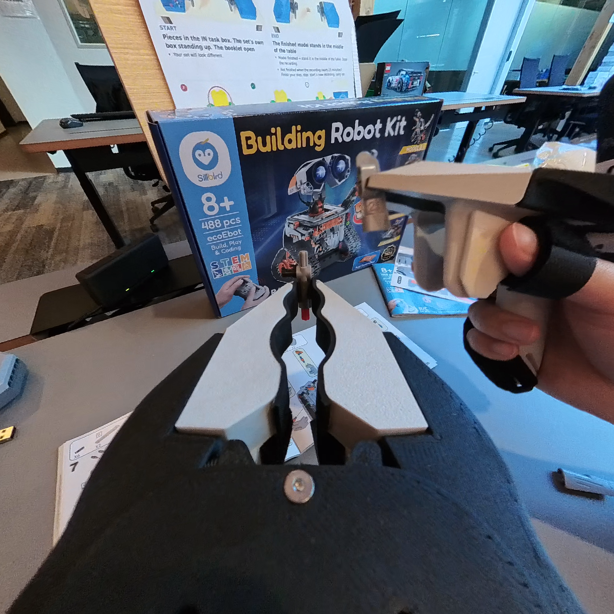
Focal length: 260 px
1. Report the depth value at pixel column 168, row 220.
Approximately 2248 millimetres
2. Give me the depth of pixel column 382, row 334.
Approximately 95 millimetres
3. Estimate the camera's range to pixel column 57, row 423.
Approximately 251 millimetres
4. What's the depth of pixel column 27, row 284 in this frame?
Approximately 415 millimetres
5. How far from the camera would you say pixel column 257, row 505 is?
Approximately 48 millimetres
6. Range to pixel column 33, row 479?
Approximately 216 millimetres
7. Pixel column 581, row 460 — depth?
Approximately 223 millimetres
